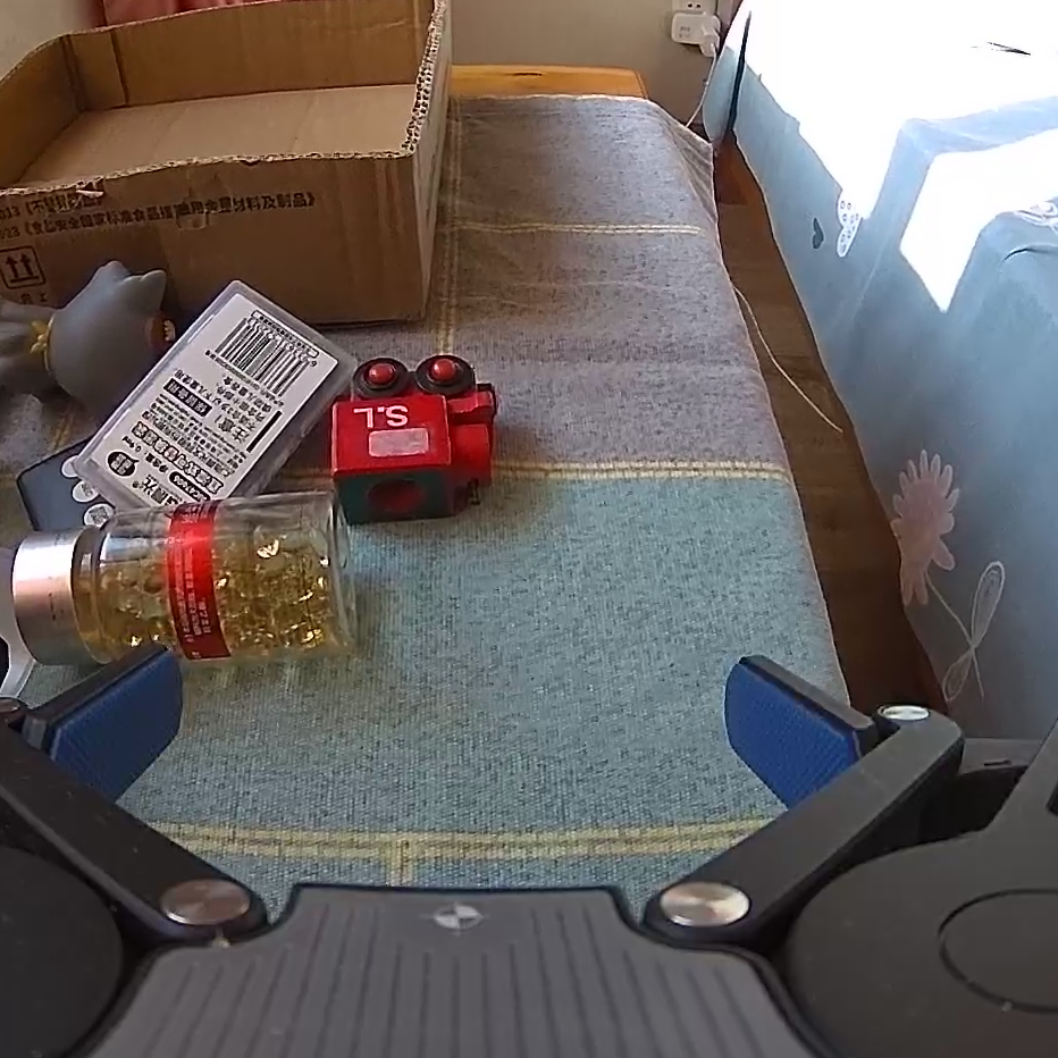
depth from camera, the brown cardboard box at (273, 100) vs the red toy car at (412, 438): farther
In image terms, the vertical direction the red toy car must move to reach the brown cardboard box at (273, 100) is up.
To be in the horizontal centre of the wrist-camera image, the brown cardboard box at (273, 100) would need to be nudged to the right.
